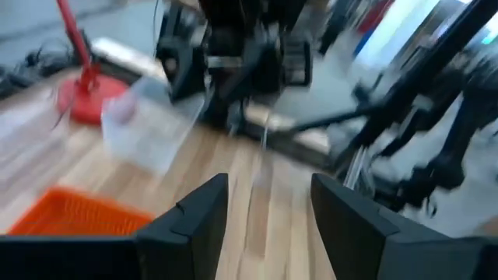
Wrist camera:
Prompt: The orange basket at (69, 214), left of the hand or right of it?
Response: Left

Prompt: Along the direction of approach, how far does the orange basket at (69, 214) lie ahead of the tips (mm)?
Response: Approx. 192 millimeters

